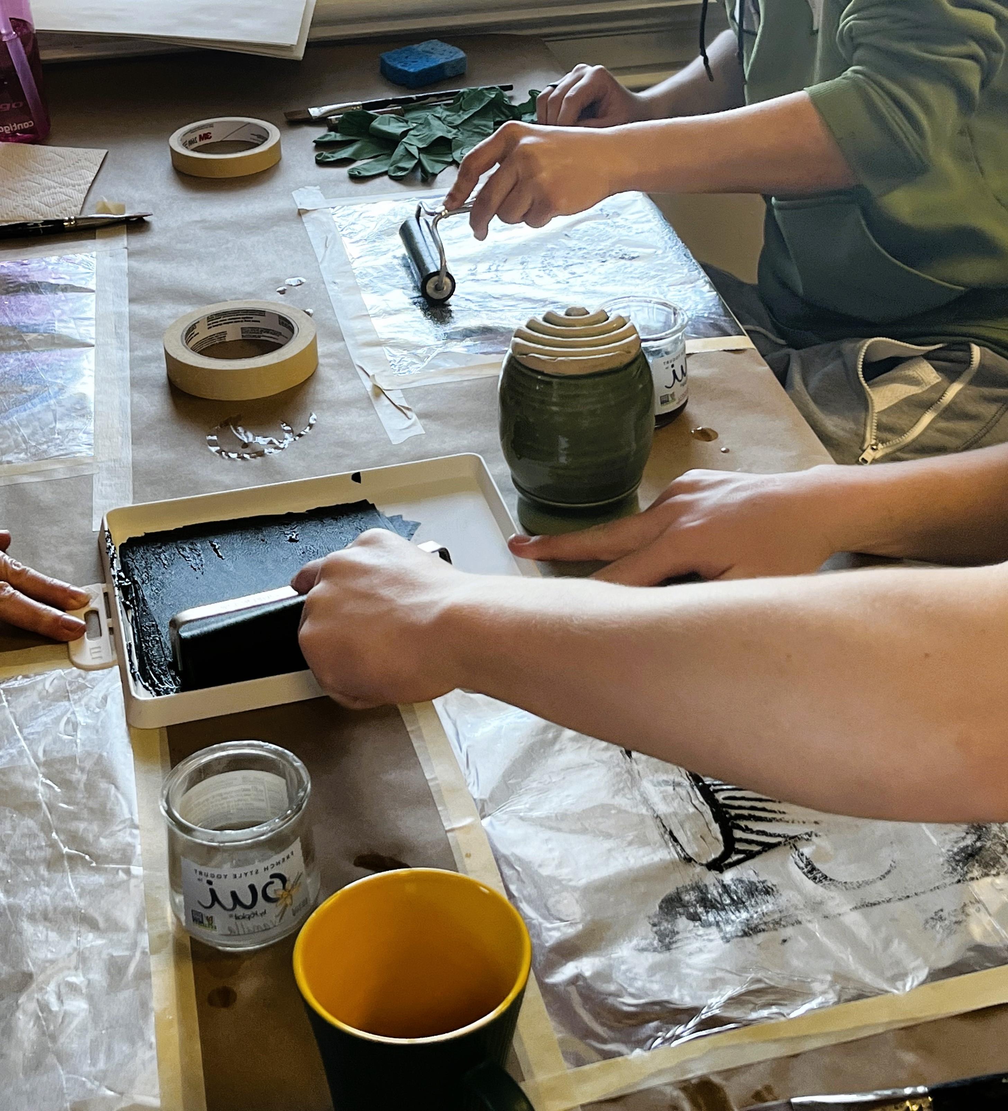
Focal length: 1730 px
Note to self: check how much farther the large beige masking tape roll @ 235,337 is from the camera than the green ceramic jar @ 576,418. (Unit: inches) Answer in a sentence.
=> It's 9.4 inches farther away.
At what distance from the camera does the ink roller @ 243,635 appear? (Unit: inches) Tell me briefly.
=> 35.5 inches or so.
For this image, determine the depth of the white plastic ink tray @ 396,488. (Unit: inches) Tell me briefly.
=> 41.7 inches from the camera.
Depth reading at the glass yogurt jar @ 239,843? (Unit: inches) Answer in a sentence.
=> Its depth is about 30.3 inches.
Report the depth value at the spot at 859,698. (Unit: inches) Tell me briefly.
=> Estimated at 28.9 inches.
